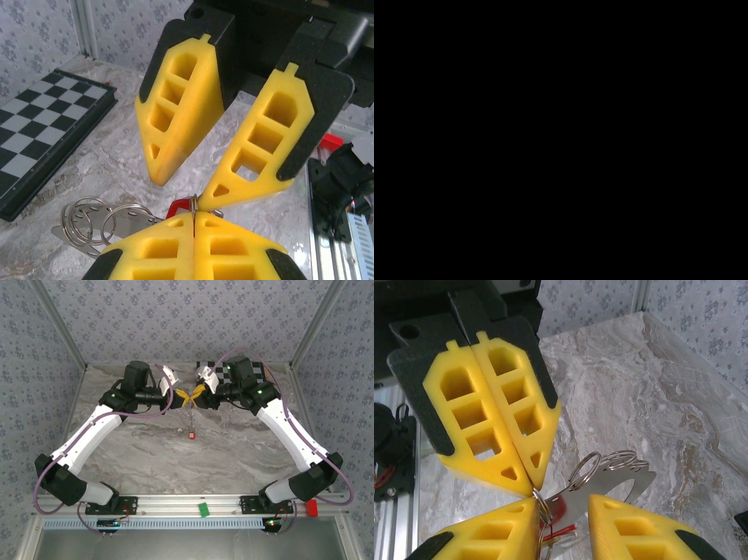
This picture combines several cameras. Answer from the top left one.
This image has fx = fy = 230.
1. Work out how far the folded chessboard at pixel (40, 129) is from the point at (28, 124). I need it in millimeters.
28 millimeters
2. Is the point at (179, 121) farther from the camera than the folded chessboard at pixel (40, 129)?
Nope
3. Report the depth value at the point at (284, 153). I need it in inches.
3.1 inches
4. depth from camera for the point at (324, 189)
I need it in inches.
18.8 inches
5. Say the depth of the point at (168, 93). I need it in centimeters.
10.3 centimeters
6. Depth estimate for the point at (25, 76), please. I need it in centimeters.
59.1 centimeters
